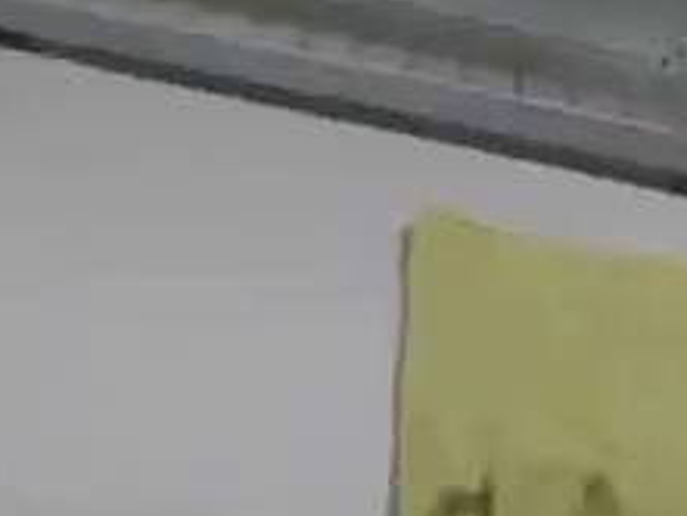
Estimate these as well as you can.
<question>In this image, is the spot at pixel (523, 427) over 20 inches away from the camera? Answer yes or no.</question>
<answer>No.</answer>
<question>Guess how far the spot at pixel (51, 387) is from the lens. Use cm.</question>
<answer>Its depth is about 29.4 centimeters.</answer>
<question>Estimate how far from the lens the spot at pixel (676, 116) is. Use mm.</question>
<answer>Roughly 1116 millimeters from the viewpoint.</answer>
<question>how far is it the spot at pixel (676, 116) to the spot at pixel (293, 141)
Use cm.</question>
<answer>Close to 69.2 centimeters.</answer>
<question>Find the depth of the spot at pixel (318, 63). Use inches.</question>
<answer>I'd estimate 41.3 inches.</answer>
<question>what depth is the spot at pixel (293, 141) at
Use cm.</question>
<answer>55.3 centimeters from the camera.</answer>
